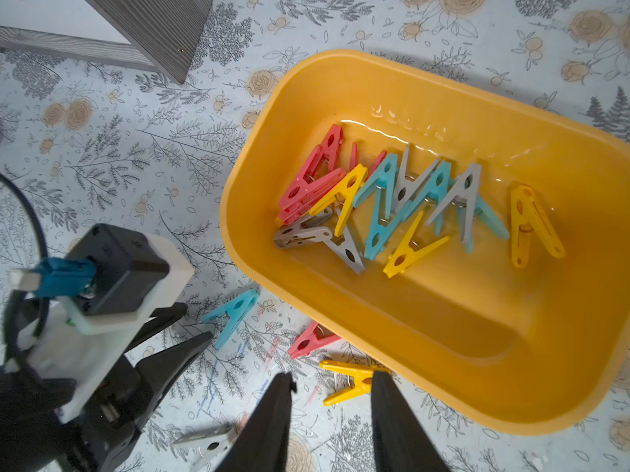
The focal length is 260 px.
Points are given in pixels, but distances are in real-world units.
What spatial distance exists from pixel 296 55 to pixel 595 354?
0.322 meters

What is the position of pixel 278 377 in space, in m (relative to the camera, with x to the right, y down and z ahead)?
(-0.012, 0.045, 0.091)

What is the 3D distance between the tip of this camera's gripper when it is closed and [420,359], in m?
0.103

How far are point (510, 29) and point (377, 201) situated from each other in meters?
0.187

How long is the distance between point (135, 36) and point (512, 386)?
1.320ft

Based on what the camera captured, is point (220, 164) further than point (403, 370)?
Yes

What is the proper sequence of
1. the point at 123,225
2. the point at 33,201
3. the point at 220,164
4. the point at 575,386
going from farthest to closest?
the point at 33,201 → the point at 123,225 → the point at 220,164 → the point at 575,386

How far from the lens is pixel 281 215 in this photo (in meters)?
0.226

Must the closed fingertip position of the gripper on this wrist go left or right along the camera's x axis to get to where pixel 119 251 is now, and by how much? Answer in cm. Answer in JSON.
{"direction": "left", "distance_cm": 10.3}

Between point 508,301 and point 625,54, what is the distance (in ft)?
0.685

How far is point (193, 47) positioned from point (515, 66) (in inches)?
12.96

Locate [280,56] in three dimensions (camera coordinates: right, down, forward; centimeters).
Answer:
(-3.5, -17.6, 28.1)

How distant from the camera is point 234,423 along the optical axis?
236 millimetres

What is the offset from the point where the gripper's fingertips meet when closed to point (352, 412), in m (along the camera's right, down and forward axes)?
(0.025, 0.082, 0.117)

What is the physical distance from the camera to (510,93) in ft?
0.706

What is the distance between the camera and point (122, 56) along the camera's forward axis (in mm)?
307

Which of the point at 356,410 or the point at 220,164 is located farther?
the point at 220,164

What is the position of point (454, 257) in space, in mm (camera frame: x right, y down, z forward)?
(112, 16, 206)

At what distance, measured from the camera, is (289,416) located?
94mm

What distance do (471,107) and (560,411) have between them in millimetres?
169

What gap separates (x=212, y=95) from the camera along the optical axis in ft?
0.973

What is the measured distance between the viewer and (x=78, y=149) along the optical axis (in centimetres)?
33.5

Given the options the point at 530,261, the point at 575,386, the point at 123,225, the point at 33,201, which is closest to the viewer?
the point at 575,386

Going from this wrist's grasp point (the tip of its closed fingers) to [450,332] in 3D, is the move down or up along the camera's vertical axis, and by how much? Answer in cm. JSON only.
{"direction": "down", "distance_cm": 1.9}

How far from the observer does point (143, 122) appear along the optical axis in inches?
12.41

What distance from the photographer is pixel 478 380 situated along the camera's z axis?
17.4 cm
